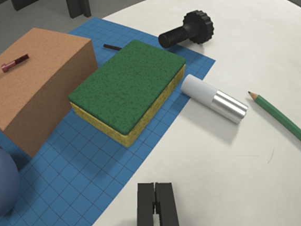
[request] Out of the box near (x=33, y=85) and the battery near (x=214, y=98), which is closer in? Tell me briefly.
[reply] The closer one is the box.
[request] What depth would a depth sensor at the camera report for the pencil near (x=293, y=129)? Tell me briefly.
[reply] 177 mm, roughly.
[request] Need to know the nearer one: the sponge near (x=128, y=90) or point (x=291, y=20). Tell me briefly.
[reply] It looks like the sponge near (x=128, y=90) is nearer.
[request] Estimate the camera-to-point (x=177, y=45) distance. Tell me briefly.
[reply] Point (x=177, y=45) sits about 264 mm away.
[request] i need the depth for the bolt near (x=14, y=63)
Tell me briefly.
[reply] That's 158 mm.
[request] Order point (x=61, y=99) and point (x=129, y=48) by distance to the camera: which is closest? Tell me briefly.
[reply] That would be point (x=61, y=99).
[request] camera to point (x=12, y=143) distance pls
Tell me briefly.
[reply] 172 mm.
